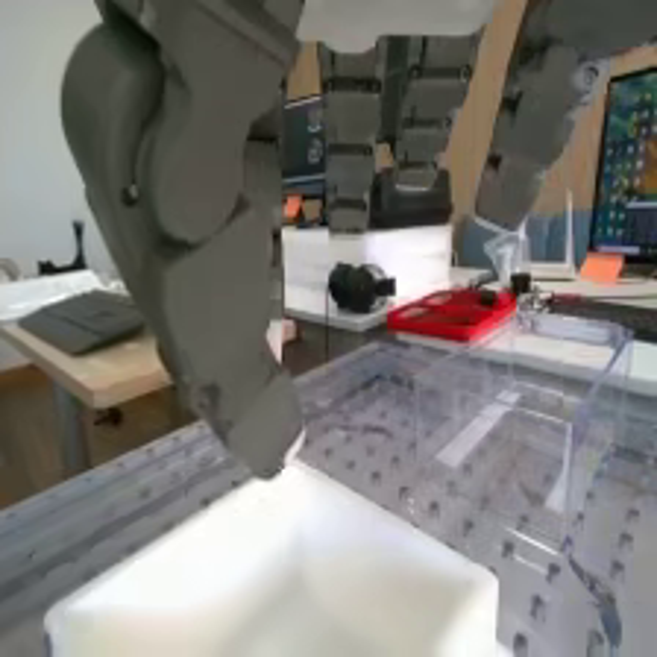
> In this image, is the white container located at column 280, row 549 over 0.1m away from the camera?
yes
> Determine whether the spot at column 24, row 54 is located at a distance greater than 7m from the camera.
no
> Find the distance between the spot at column 30, row 614 and the camera. (in m)
It's 0.214m away.
